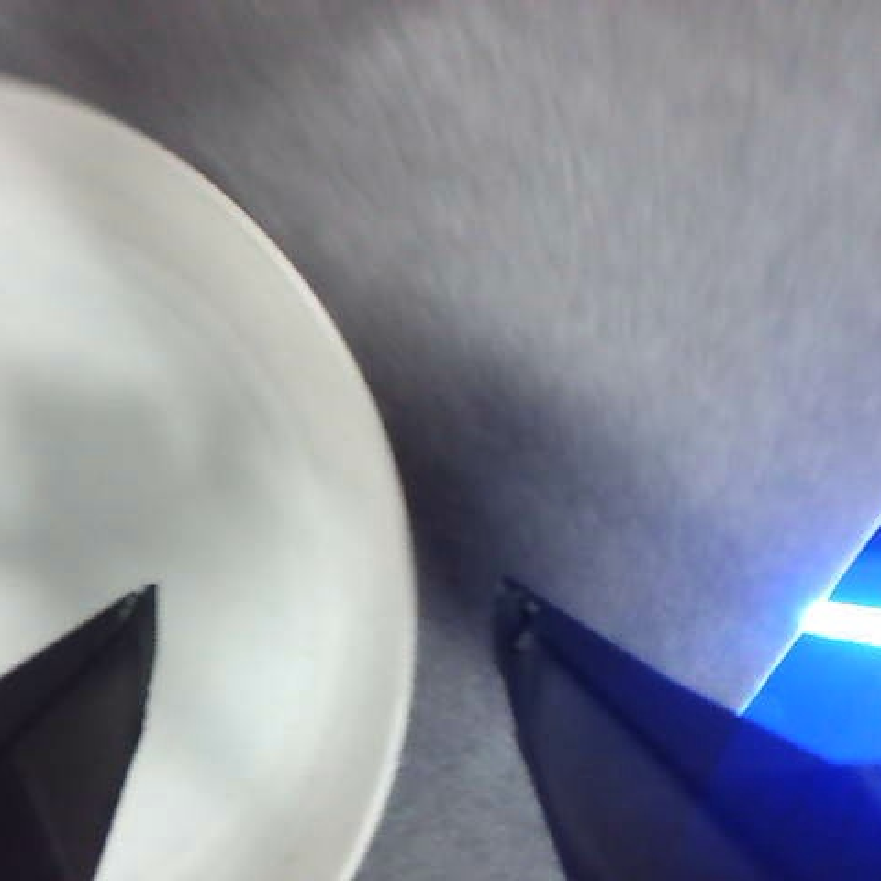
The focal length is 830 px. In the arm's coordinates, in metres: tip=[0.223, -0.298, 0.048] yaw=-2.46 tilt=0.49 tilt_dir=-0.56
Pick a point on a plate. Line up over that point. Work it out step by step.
Plate: at (39, 386)
Where the gripper would land: (350, 596)
Offset right in the image ~ -0.064 m
Offset up in the image ~ 0.042 m
Image right, in the arm's axes = (cos(yaw), sin(yaw)) = (cos(-2.46), sin(-2.46)) = (-0.777, -0.630)
Image up, in the arm's axes = (-sin(yaw), cos(yaw)) = (0.630, -0.777)
Move = offset right * image right + offset up * image up = -0.064 * (-0.777, -0.630) + 0.042 * (0.630, -0.777) = (0.076, 0.008) m
New position = tip + move = (0.223, -0.298) + (0.076, 0.008) = (0.299, -0.290) m
Length of the move = sqrt(0.076**2 + 0.008**2) = 0.076 m
Already lined up (within 0.02 m)? 0.076 >= 0.02, so no
